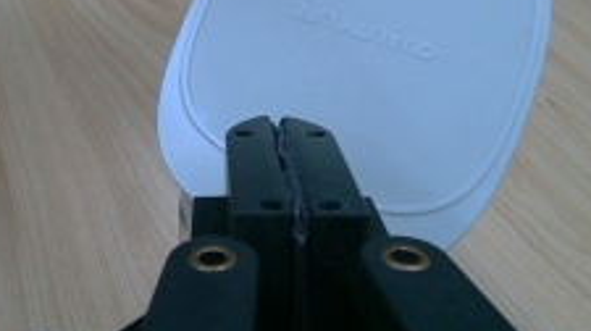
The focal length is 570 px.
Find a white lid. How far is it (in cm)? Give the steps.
Position in the image: (366, 27)
Edge pixels: (184, 21), (534, 91)
Span in the image = √((534 - 184)² + (91 - 21)²) = 357 px
Physical span ≈ 7.5 cm
Depth = focal length × physical span / span in the image = 570 × 7.5 / 357 = 12.0 cm
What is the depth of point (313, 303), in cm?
7.8
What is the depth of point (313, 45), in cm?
12.6
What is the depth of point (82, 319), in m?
0.21
